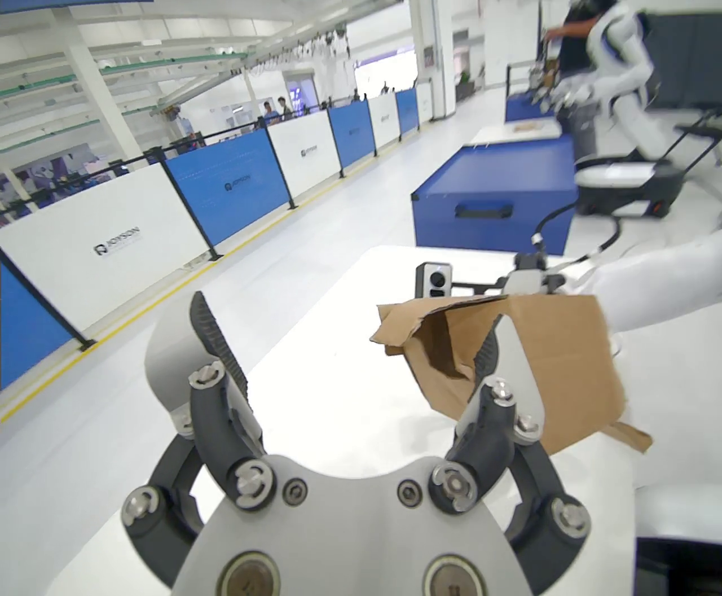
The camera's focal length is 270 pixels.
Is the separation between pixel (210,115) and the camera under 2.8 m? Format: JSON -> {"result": false}
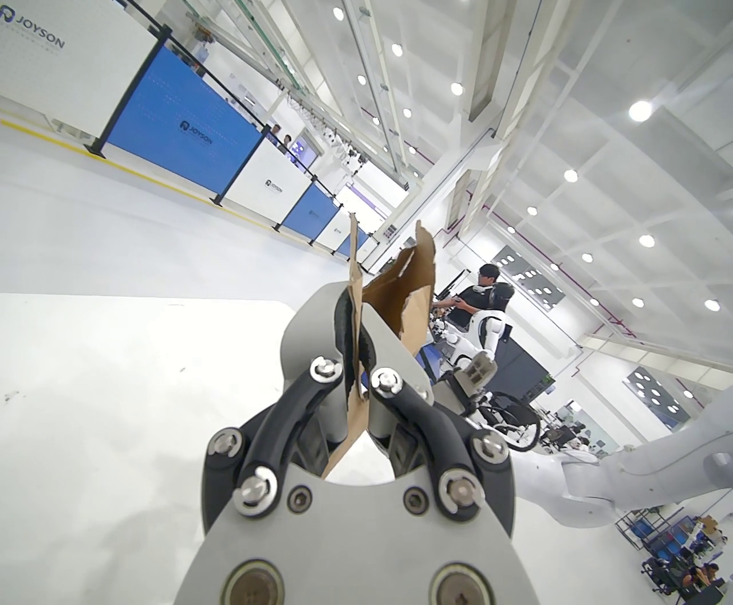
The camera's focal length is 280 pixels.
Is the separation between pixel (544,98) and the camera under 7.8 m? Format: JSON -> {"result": true}
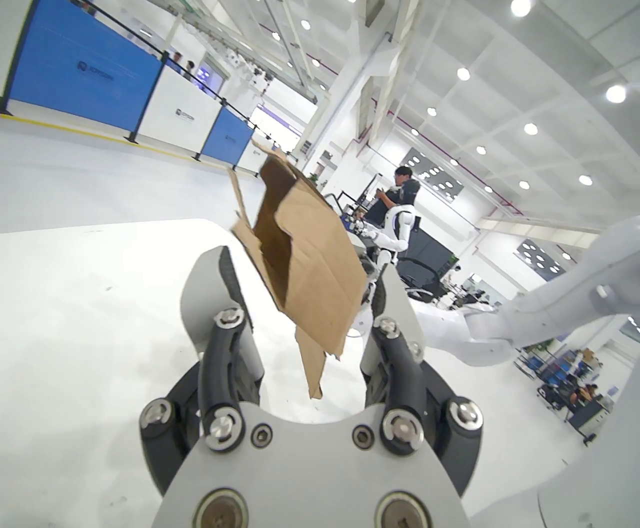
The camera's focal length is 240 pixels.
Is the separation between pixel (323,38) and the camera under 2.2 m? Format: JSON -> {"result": false}
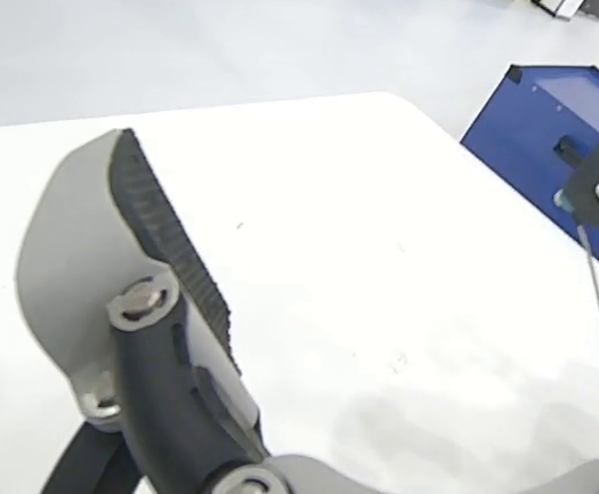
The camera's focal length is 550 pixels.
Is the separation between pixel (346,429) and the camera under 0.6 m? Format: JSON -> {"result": true}
